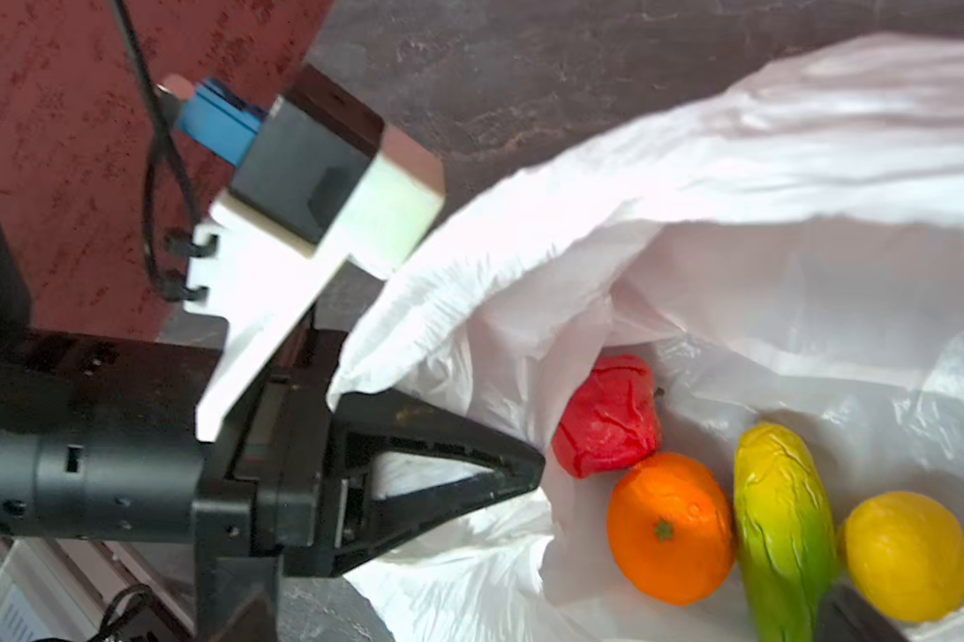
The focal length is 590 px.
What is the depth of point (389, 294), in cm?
14.5
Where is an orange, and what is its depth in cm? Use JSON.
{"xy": [666, 519], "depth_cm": 31.0}
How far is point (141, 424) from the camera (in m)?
0.165
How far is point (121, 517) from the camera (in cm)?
16.5
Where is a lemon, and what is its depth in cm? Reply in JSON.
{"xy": [902, 534], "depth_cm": 27.2}
